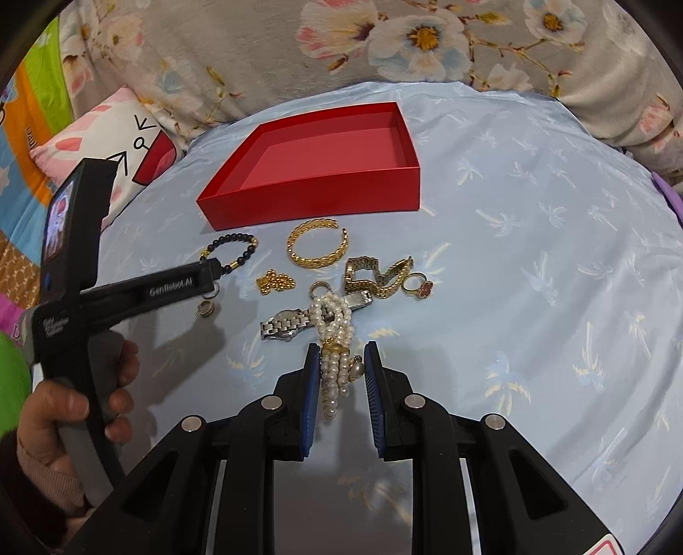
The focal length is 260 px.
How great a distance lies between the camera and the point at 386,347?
0.174 metres

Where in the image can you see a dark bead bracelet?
(238, 247)

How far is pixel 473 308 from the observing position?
0.178 meters

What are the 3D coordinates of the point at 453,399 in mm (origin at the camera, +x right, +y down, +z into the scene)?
(69, 70, 144)

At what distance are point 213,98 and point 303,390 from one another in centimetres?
72.5

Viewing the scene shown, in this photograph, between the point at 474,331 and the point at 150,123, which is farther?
the point at 150,123

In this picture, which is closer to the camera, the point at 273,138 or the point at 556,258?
the point at 556,258

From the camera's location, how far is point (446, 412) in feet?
0.227

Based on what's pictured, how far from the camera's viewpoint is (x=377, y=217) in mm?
255

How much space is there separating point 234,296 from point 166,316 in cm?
8.7

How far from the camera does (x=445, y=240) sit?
22.2cm

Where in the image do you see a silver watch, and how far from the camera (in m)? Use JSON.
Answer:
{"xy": [286, 325], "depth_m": 0.193}

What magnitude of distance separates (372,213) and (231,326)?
17.2 centimetres

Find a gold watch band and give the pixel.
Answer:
(377,274)

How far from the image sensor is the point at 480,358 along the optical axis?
156 mm

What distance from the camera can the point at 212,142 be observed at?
1.577 feet

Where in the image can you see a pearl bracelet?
[335, 341]

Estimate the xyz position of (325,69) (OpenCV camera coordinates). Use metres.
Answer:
(-0.040, -0.484, 0.441)

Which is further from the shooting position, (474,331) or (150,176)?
(150,176)

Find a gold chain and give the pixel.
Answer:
[276,281]

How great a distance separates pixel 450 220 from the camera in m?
0.237

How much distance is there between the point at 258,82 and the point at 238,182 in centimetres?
35.7

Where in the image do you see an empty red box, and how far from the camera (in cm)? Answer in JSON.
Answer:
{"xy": [324, 163], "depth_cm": 34.1}
